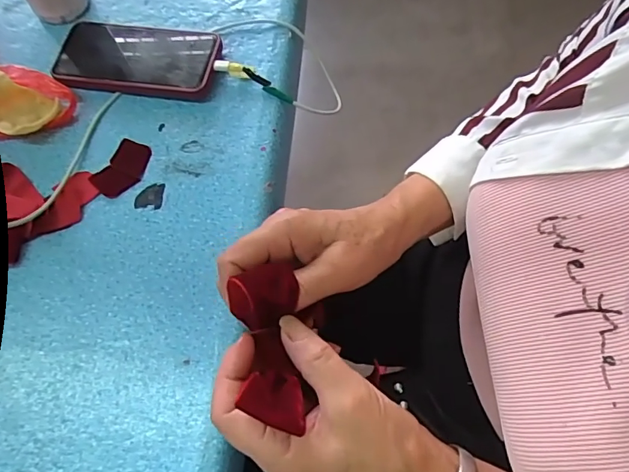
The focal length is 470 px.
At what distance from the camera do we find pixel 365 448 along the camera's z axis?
0.807 feet

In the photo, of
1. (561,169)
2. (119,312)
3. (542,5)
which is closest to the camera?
(561,169)

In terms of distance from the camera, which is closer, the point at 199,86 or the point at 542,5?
the point at 199,86

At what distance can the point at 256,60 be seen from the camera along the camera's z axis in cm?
48.0

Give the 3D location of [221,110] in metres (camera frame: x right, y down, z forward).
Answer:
(-0.091, -0.123, 0.462)

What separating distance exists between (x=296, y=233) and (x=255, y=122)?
200mm

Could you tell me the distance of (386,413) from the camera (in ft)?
0.834

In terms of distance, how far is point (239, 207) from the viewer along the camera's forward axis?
42.1 centimetres

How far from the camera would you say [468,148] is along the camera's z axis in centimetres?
35.0

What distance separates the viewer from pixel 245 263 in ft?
0.950

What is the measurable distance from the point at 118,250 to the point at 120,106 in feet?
0.505

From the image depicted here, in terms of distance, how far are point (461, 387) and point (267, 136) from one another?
0.278 meters

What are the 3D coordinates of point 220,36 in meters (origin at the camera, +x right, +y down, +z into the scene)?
(-0.098, -0.209, 0.494)

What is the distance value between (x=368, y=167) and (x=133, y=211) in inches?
34.94

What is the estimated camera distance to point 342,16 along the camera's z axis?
1.408m

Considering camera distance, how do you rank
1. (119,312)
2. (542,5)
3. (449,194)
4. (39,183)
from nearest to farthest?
(449,194)
(119,312)
(39,183)
(542,5)

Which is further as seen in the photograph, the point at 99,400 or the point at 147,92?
the point at 147,92

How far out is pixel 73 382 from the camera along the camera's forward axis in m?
0.365

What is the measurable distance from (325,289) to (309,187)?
98.8 cm

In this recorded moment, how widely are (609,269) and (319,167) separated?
3.458 ft

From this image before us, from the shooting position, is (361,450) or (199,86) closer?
(361,450)

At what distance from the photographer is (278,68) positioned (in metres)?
0.477

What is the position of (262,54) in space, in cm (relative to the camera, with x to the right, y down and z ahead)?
(-5.3, -18.5, 48.3)
